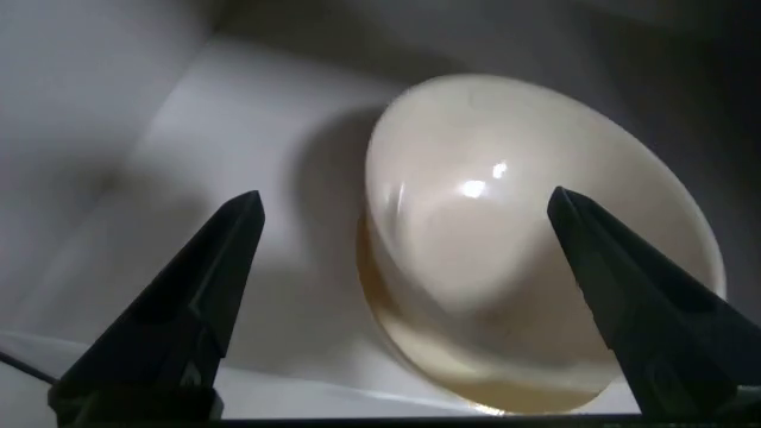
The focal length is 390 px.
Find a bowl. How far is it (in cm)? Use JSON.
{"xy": [534, 238], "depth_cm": 20.7}
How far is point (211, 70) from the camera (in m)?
0.26
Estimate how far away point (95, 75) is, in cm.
18.2
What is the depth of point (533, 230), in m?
0.21
